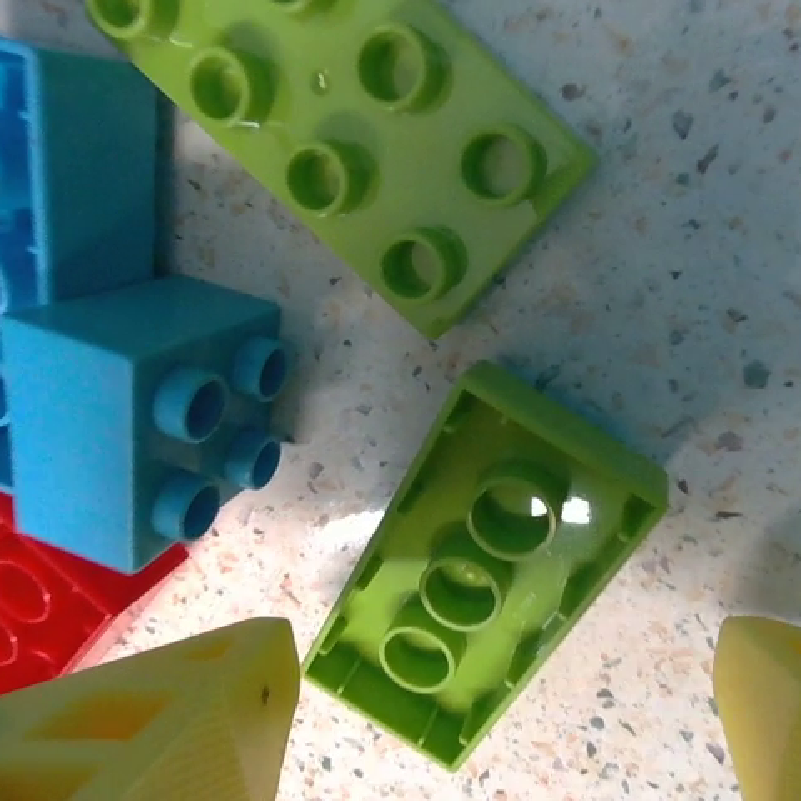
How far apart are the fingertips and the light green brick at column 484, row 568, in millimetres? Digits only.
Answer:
12
